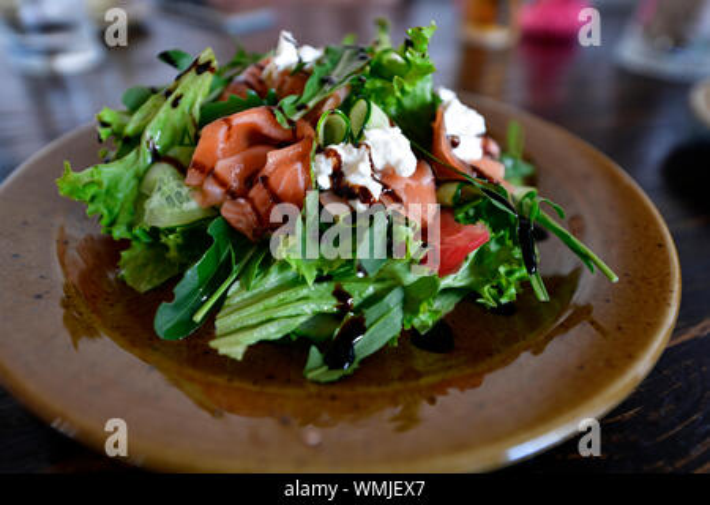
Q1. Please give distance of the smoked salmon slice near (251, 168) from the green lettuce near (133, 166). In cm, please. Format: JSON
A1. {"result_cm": 4.6}

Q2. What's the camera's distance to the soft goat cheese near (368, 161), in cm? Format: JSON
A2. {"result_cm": 27.3}

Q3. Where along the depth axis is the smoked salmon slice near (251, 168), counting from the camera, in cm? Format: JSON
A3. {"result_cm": 29.0}

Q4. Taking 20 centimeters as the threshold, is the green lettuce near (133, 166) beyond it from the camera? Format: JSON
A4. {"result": true}

